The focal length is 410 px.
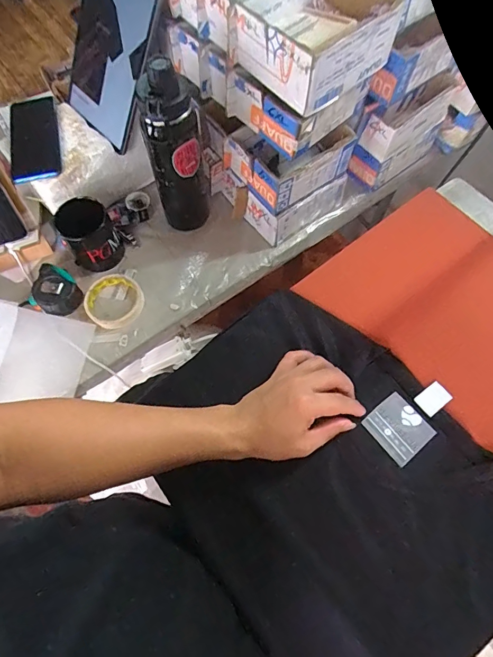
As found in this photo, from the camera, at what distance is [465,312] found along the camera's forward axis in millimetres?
527

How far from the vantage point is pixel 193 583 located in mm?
396

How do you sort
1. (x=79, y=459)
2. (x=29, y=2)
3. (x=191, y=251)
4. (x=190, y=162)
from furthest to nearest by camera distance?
(x=29, y=2) > (x=191, y=251) > (x=190, y=162) > (x=79, y=459)

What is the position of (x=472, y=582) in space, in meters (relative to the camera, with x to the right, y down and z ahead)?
(0.225, 0.253, 0.412)

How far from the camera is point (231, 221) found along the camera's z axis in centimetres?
75.1

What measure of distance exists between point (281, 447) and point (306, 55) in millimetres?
427

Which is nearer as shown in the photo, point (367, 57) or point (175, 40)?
point (367, 57)

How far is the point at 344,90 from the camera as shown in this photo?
536 millimetres

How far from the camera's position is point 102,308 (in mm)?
707

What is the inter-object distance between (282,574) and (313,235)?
0.557m

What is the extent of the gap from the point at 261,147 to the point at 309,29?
0.649 feet

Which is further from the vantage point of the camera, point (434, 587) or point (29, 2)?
point (29, 2)

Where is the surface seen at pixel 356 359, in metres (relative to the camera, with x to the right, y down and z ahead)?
(0.135, 0.038, 0.509)

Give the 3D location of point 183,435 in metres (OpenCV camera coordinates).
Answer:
(-0.060, 0.101, 0.394)

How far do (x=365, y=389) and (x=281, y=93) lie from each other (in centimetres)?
38.2

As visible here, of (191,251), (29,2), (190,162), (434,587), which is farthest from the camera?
(29,2)

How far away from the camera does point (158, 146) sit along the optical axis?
59.1cm

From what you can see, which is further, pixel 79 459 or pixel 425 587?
pixel 425 587

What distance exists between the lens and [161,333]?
0.692 meters

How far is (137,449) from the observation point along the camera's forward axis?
1.221 ft

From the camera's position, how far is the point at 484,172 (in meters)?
0.954

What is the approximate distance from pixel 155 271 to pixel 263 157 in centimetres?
27.2

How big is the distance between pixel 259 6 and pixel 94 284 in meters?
0.465
